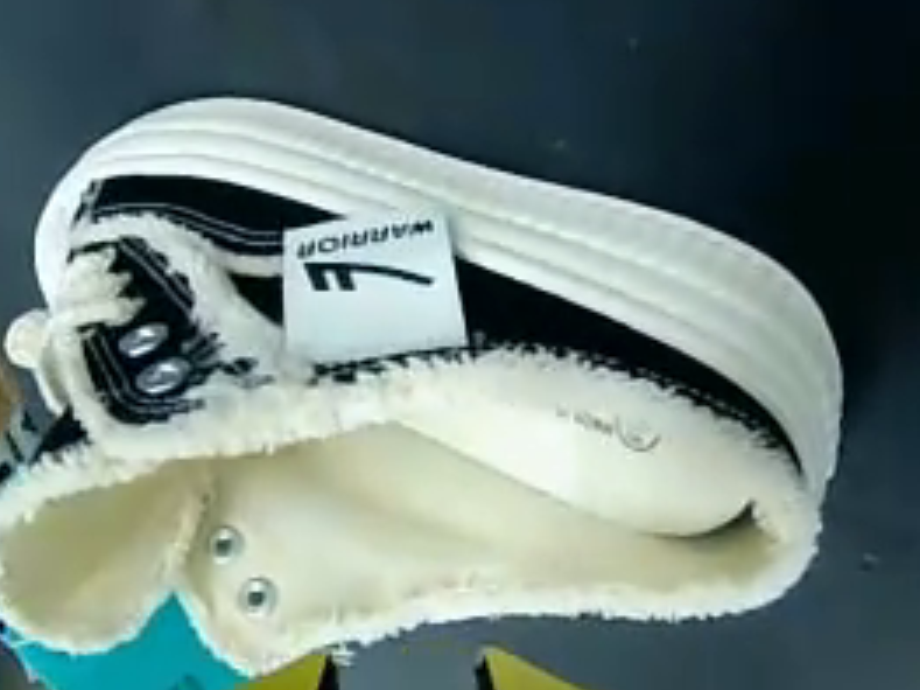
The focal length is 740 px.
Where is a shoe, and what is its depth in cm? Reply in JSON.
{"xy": [418, 390], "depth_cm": 12.7}
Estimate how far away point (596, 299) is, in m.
0.132
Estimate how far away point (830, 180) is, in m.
0.122
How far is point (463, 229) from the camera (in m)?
0.151
